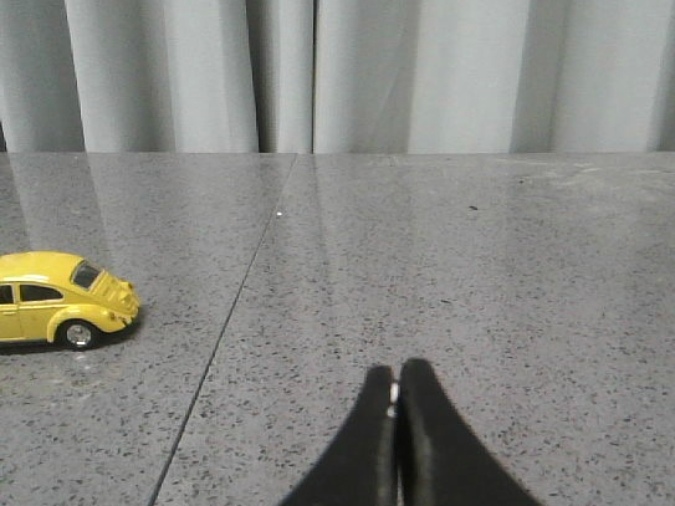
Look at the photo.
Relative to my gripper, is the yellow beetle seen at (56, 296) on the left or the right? Left.
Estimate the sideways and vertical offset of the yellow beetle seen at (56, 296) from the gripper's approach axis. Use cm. Move the gripper 17.0 centimetres to the left and 6.1 centimetres down.
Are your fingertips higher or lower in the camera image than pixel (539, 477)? The fingertips are higher in the camera image.
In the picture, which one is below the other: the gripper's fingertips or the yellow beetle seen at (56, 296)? In the picture, the gripper's fingertips are below the yellow beetle seen at (56, 296).
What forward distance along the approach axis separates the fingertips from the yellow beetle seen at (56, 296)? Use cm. Looks like 17.6 centimetres.
